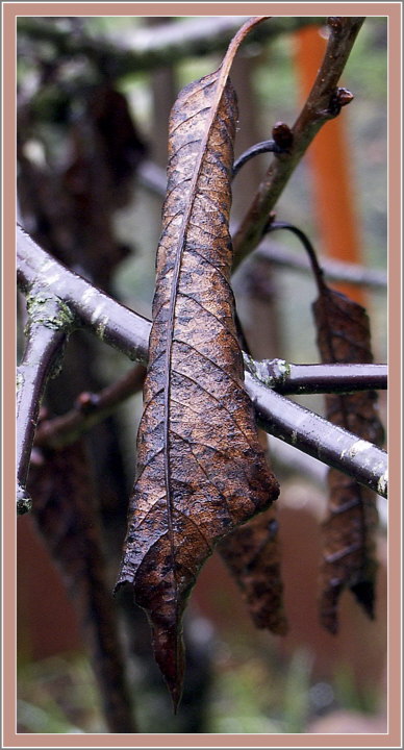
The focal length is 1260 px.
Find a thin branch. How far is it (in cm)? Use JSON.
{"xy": [135, 346], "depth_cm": 18.5}
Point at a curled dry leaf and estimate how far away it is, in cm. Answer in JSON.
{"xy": [195, 377], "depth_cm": 17.7}
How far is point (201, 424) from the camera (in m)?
0.177
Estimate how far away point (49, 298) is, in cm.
18.9
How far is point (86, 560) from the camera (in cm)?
25.4
